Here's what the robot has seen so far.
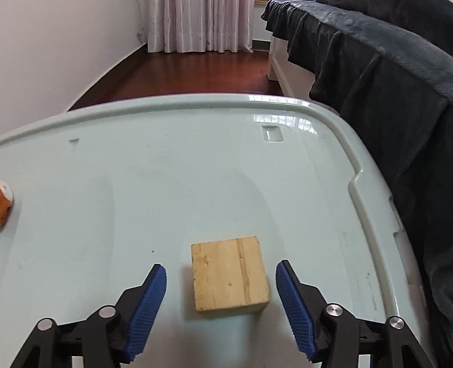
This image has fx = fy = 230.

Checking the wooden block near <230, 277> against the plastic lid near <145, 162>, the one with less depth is the wooden block.
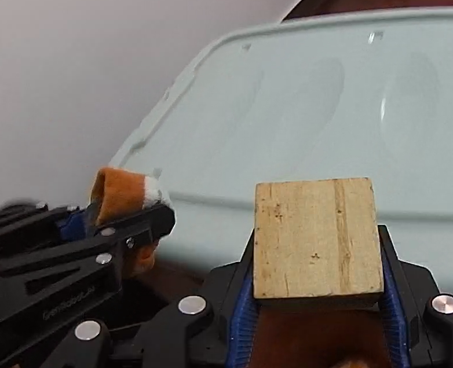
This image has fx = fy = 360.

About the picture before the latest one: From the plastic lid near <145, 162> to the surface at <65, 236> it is 9.5 cm.
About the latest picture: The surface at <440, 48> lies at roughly 37.4 cm from the camera.
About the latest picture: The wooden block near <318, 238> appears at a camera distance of 9.6 cm.
